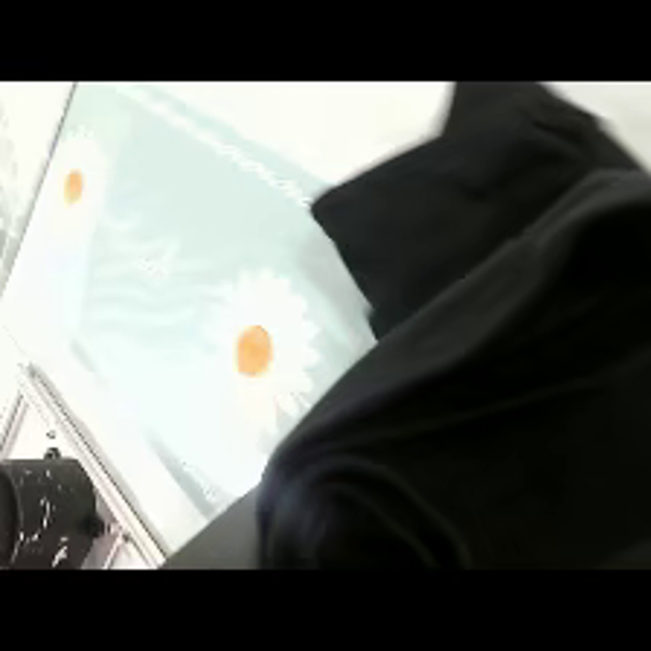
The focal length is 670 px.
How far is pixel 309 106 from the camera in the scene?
0.47 meters

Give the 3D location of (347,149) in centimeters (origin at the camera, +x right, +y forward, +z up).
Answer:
(4.3, 44.2, 14.1)

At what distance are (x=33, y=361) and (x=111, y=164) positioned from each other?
0.24 meters

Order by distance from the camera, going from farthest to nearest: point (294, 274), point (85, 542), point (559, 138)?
1. point (85, 542)
2. point (294, 274)
3. point (559, 138)

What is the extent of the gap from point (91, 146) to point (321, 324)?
35.9cm

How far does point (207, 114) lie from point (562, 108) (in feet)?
0.97

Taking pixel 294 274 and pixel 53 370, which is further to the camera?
pixel 53 370

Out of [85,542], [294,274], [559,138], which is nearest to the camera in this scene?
[559,138]

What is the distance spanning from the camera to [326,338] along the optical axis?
0.45 m

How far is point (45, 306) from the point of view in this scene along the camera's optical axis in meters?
0.72

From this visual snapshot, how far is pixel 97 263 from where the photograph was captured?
64.8 cm

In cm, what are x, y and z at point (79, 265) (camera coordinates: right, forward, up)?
(-20.4, 67.2, 9.7)

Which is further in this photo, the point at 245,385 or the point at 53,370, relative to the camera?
the point at 53,370

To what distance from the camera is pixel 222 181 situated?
0.53m

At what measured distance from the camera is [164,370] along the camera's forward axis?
1.868 feet

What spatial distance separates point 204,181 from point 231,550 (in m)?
0.45

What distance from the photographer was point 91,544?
63.1cm

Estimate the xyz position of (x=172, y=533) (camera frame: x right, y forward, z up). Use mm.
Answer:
(-92, 557, -144)

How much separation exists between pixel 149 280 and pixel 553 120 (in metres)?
0.36

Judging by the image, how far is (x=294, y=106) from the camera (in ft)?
1.57

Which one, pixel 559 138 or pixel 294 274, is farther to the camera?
pixel 294 274

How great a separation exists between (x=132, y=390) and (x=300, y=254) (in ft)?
0.74

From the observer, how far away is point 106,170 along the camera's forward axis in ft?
2.12
